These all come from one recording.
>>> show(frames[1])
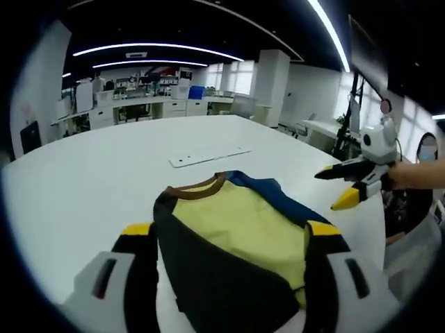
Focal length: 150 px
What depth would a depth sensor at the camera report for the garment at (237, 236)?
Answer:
Maybe 21.4 cm.
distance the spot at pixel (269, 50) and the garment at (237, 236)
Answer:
Around 498.3 cm.
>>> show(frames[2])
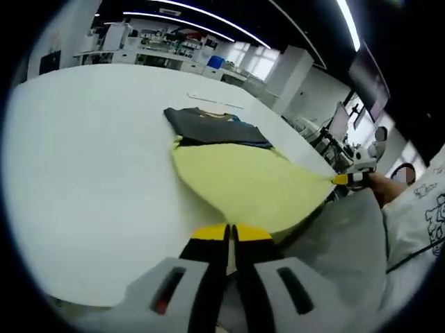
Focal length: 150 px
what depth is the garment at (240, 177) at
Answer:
I'd say 28.7 cm.
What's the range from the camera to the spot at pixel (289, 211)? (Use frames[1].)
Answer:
Looks like 25.4 cm.
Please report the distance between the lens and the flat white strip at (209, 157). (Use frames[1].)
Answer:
Roughly 46.5 cm from the viewpoint.
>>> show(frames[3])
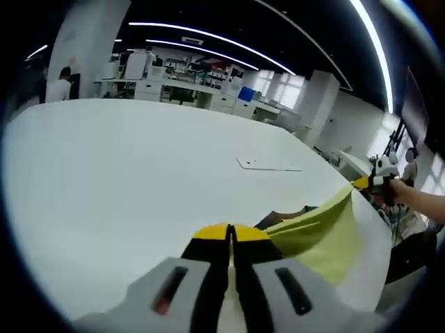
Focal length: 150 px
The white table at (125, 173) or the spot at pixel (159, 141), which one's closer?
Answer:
The white table at (125, 173) is closest.
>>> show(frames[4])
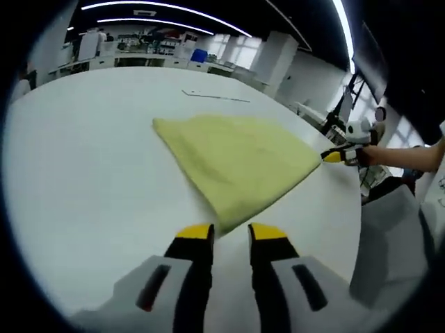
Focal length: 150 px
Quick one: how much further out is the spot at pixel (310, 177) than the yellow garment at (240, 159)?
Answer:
About 4.8 cm.
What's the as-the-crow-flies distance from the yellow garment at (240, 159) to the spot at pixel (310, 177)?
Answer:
About 16.8 cm, straight-line.
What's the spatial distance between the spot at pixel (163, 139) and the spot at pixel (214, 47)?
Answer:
approx 708.4 cm
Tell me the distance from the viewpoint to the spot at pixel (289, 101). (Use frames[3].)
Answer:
492.7 cm from the camera.
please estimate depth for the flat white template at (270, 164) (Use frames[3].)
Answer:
Maybe 49.3 cm.
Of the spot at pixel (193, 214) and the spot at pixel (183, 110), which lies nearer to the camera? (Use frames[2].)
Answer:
It looks like the spot at pixel (193, 214) is nearer.
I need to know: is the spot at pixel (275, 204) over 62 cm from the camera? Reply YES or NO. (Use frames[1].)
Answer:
NO.
